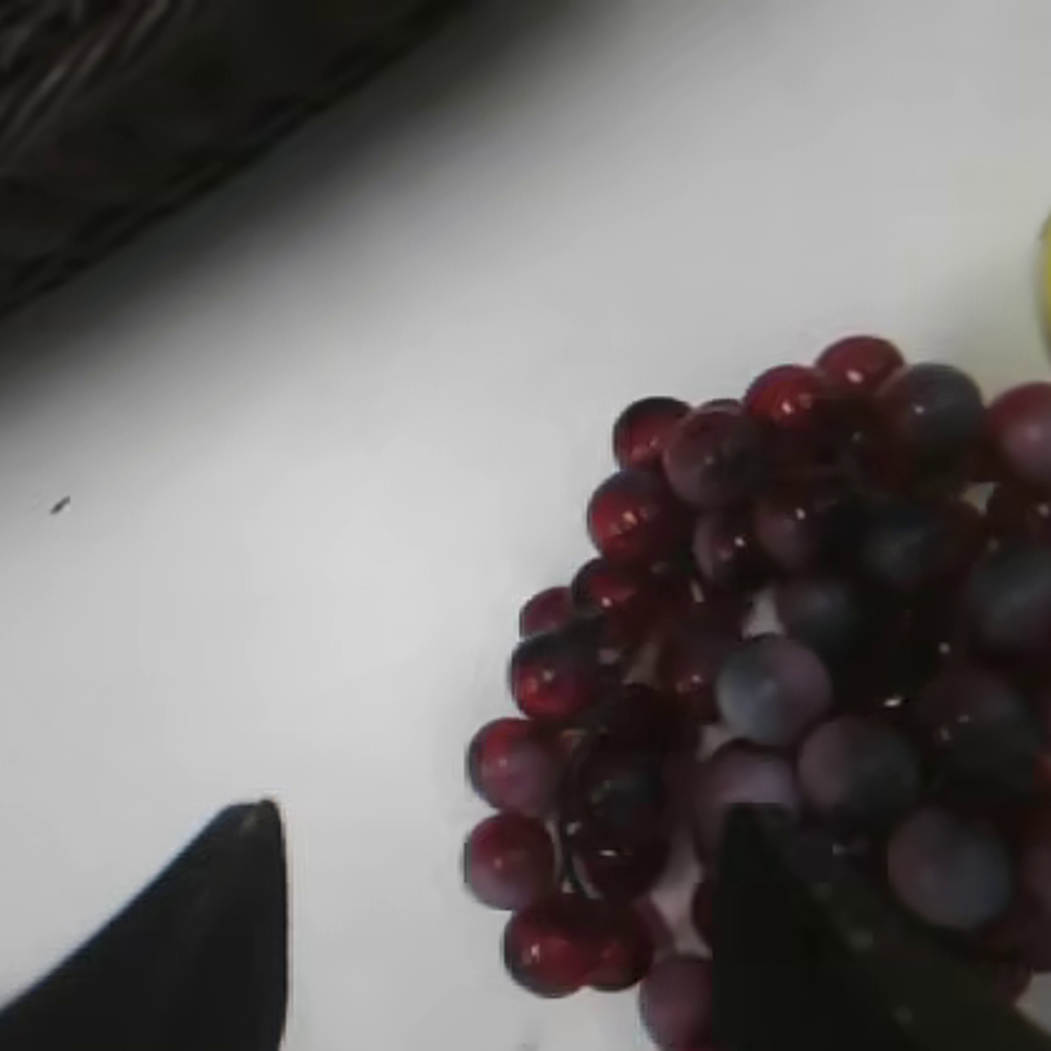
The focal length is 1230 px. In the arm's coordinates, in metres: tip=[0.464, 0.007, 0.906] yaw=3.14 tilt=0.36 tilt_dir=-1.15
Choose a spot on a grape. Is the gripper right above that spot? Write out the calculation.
Grape: at (849, 681)
Going straight down, the gripper lands at: (589, 709)
Offset right in the picture ≈ 0.048 m
Offset up in the picture ≈ 0.009 m
Picture right, in the arm's axes = (cos(yaw), sin(yaw)) = (cos(3.14), sin(3.14)) = (-1.000, 0.002)
Picture up, in the arm's axes = (-sin(yaw), cos(yaw)) = (-0.002, -1.000)
Move = offset right * picture right + offset up * picture up = 0.048 * (-1.000, 0.002) + 0.009 * (-0.002, -1.000) = (-0.048, -0.009) m
Target = tip + move = (0.464, 0.007) + (-0.048, -0.009) = (0.416, -0.002) m
Distance to move = sqrt((-0.048)^2 + (-0.009)^2) = 0.049 m
Lined up (within 0.02 m)? 0.049 >= 0.02, so no
